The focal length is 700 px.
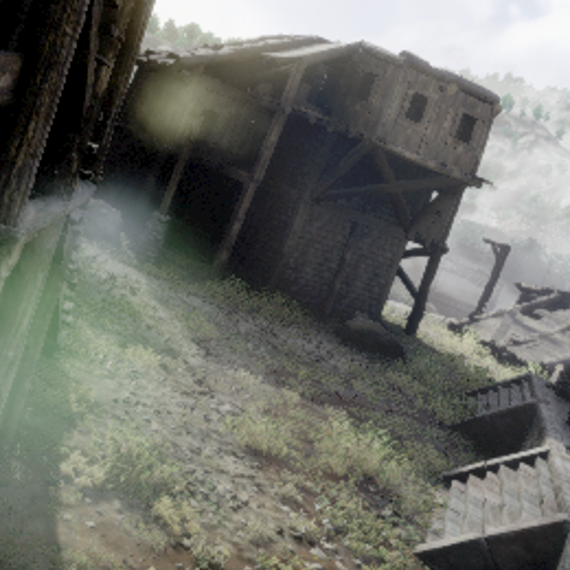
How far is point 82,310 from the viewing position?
1568 centimetres

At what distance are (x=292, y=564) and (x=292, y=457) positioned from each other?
11.3 feet

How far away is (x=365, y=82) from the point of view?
2476cm

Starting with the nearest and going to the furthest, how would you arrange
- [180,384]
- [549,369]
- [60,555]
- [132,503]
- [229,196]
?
[60,555] → [132,503] → [180,384] → [229,196] → [549,369]

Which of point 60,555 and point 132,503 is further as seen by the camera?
point 132,503

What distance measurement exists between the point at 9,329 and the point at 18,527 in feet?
9.03

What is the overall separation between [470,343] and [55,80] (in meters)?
30.2

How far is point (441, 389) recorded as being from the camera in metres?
23.6

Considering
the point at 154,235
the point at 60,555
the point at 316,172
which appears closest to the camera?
the point at 60,555

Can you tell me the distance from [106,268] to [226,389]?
597cm

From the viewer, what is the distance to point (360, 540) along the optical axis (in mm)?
11852

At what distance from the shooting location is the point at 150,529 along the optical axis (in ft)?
30.9

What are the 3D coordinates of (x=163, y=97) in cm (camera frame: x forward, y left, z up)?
(2589, 461, 716)

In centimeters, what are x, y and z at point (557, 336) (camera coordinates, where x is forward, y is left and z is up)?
(3487, -1170, -192)

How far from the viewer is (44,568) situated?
307 inches

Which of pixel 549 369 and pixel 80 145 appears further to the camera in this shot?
pixel 549 369

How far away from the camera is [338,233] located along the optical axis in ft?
88.3

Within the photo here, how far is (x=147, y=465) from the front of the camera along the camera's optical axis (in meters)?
10.4

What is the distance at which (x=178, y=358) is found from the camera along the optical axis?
1544 centimetres

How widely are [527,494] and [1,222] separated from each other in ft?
38.1

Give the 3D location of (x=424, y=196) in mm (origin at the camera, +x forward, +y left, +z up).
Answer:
(28359, -5204, 3564)

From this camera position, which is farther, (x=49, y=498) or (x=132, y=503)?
(x=132, y=503)

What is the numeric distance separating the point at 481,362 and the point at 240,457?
68.3 ft
